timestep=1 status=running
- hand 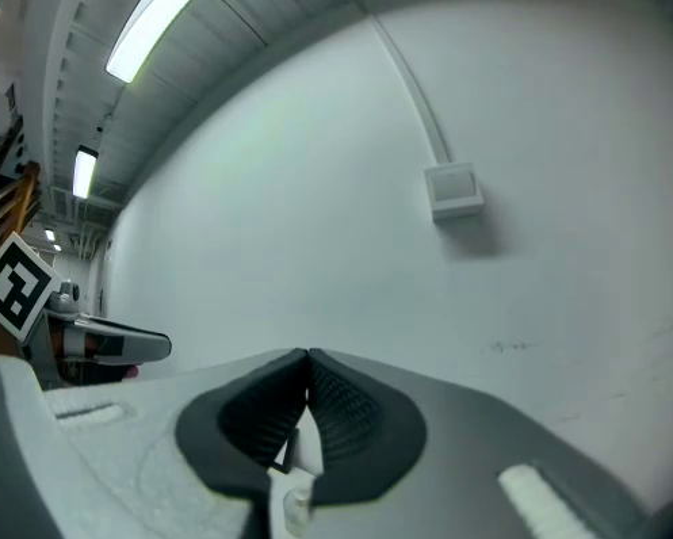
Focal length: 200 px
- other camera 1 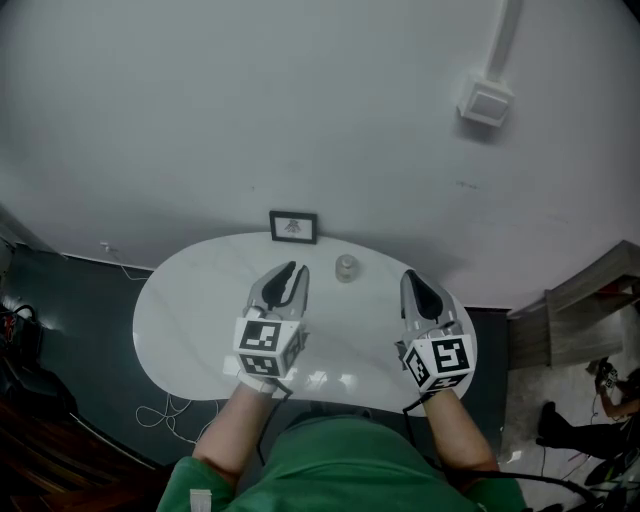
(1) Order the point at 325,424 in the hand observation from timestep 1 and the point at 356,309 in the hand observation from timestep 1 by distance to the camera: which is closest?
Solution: The point at 325,424 in the hand observation from timestep 1.
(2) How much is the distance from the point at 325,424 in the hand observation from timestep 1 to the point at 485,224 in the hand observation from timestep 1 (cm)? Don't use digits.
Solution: Thirty-eight centimetres.
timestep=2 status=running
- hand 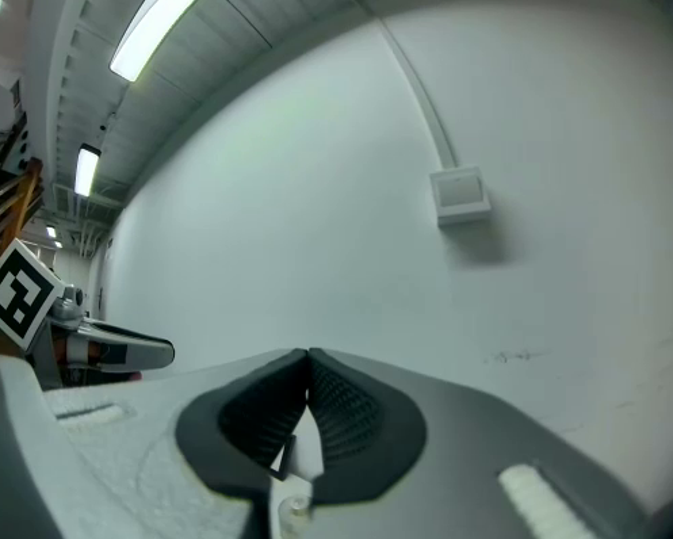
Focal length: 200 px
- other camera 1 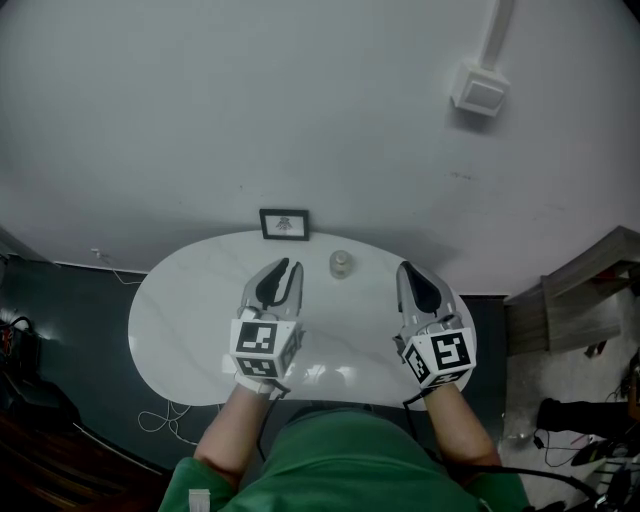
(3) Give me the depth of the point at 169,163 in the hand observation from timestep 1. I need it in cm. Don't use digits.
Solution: One hundred one centimetres.
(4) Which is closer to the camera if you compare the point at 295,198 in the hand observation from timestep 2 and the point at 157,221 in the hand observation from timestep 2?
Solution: The point at 295,198 in the hand observation from timestep 2.
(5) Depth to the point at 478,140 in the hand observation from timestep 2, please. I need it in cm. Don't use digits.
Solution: Thirty-three centimetres.
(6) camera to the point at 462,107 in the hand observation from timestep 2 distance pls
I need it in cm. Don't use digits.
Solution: Thirty-four centimetres.
